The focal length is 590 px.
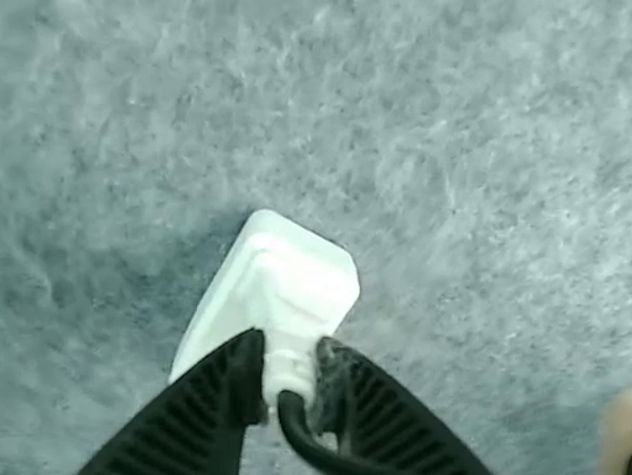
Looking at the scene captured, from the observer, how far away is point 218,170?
0.108 m

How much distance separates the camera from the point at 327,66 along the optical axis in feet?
0.339

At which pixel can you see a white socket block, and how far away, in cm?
(276,291), 11.4 cm

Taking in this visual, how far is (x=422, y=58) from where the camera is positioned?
0.106 metres

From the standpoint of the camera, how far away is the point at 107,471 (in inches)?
3.39

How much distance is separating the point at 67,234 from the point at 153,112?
28 mm

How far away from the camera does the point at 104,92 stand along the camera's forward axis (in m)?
0.099

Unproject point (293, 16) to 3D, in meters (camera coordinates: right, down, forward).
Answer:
(-0.004, -0.036, 0.099)

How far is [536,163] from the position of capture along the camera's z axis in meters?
0.120

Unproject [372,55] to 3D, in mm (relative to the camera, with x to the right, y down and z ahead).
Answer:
(10, -32, 104)

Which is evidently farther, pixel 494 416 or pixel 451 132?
pixel 494 416

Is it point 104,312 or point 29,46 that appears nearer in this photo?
point 29,46

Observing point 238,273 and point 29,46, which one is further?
point 238,273

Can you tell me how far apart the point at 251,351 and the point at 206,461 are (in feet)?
0.080

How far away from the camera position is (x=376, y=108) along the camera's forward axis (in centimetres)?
10.8

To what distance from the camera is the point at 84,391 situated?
124mm

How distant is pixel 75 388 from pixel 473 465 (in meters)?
0.081
